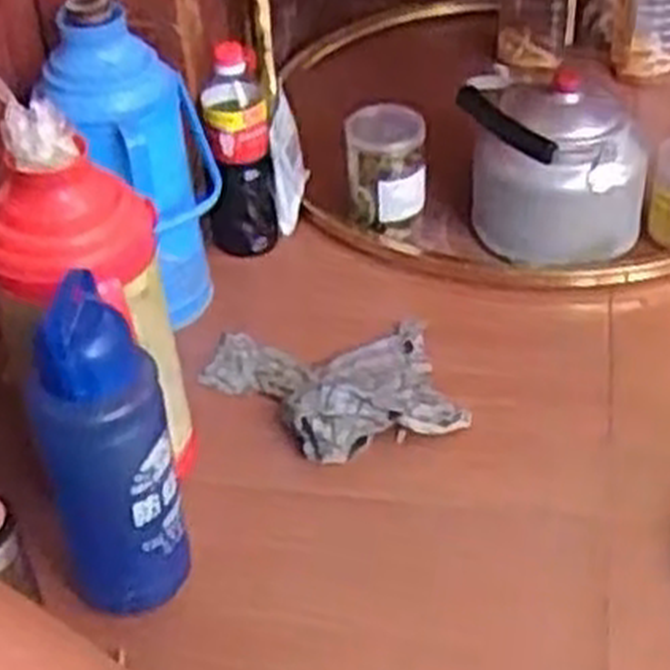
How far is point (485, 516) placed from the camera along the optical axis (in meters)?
1.086

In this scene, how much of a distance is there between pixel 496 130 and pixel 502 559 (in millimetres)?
486

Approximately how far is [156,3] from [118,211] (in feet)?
1.145

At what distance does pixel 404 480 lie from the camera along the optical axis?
3.655ft

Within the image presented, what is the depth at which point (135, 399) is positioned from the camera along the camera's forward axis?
89.1cm

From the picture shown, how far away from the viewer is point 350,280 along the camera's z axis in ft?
4.449

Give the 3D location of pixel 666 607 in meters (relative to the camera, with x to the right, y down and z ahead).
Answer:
(0.288, 0.237, 0.987)

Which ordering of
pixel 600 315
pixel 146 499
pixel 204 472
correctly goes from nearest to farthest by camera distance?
pixel 146 499 → pixel 204 472 → pixel 600 315

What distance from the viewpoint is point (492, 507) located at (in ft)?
3.580

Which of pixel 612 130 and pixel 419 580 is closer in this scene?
pixel 419 580

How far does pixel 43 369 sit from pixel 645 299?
2.381 feet

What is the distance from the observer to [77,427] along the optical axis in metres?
0.884

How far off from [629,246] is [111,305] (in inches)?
26.43

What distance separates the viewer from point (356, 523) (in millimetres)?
1101

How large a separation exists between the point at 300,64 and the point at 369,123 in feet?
1.155

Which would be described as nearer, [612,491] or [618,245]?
[612,491]

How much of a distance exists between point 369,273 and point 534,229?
201mm

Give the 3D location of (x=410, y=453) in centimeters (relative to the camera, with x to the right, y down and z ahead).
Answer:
(7.5, 11.7, 113.1)

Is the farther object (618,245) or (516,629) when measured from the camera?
(618,245)

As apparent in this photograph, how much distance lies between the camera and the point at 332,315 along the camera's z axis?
1.335 meters

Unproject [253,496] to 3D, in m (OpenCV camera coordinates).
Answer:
(-0.080, 0.159, 1.138)

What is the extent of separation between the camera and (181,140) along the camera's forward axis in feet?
3.781

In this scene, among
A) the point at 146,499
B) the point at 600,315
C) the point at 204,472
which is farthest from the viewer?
the point at 600,315
